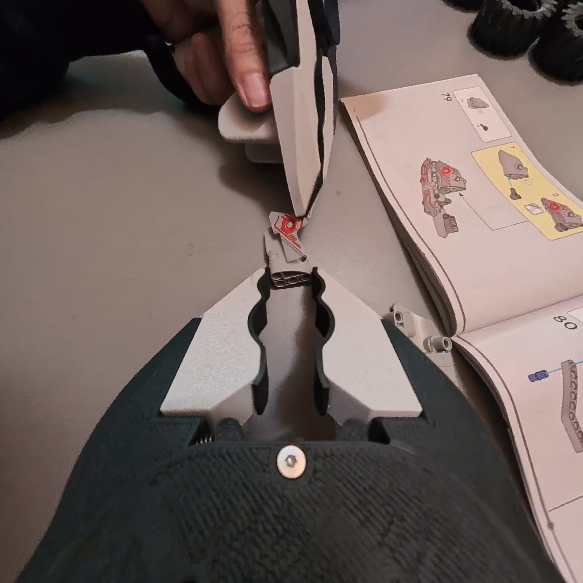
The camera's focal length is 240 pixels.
### Report the depth value at the spot at <98, 403>.
A: 0.132 m
B: 0.067 m
A

### Which would the camera see as farther away: the spot at <219, 72> or the spot at <153, 369>?
A: the spot at <219, 72>
B: the spot at <153, 369>
A

### The spot at <139, 560> is how far from the camera?
A: 0.038 m
B: 0.018 m
C: 0.008 m
D: 0.004 m
A

### Camera distance of the spot at <351, 82>?
A: 0.204 m
B: 0.139 m
C: 0.436 m
D: 0.298 m
A

### Is the spot at <184, 155> located more distant from the camera compared to the spot at <90, 321>?
A: No
B: Yes
B

### How far off is the spot at <351, 82> from the spot at <98, 403>?
A: 0.534 m
B: 0.289 m
B

### Next, the distance between the spot at <90, 321> and the spot at <153, 369>.
A: 0.104 m
B: 0.191 m
C: 0.057 m
A

